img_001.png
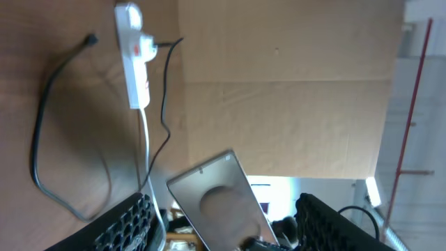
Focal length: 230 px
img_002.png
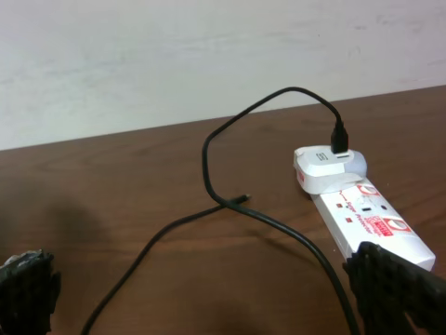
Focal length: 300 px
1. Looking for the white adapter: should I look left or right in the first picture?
Left
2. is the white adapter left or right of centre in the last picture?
Right
